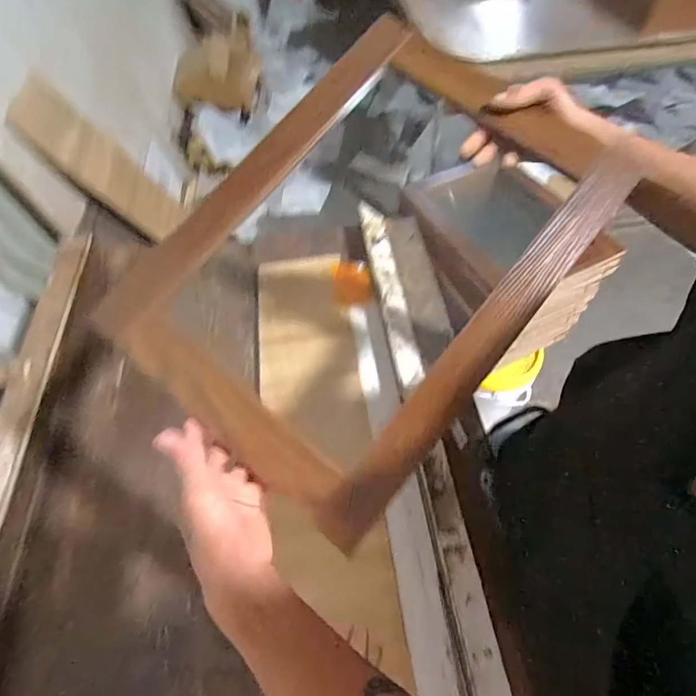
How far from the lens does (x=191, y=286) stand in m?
0.860

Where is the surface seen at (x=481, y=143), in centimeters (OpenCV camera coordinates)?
(14.0, -21.3, 42.7)

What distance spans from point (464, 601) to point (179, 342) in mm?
484

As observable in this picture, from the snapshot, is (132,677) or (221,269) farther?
(221,269)

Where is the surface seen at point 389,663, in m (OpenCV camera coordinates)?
(0.053, 0.389, 0.528)

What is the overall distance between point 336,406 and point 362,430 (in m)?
0.057

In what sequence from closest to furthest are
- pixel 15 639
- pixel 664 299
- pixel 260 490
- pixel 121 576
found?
pixel 260 490, pixel 15 639, pixel 121 576, pixel 664 299

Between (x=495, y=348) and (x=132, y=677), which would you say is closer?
(x=495, y=348)

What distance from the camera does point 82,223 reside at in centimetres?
137.1

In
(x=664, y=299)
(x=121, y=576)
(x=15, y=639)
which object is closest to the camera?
(x=15, y=639)

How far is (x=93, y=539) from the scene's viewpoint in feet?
2.300

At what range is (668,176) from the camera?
40.1 centimetres

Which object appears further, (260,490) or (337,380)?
(337,380)

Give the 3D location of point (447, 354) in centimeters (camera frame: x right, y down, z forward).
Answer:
(9.6, 0.6, 39.8)

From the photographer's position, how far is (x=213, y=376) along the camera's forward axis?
425 mm

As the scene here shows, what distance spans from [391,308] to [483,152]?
0.433 meters

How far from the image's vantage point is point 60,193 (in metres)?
1.301

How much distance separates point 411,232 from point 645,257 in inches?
33.12

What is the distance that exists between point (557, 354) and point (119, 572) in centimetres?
136.4

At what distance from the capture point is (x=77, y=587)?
25.56 inches

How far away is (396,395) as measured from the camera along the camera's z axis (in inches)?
29.87

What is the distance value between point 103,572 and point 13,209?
103.9 cm

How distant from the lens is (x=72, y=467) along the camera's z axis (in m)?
0.733
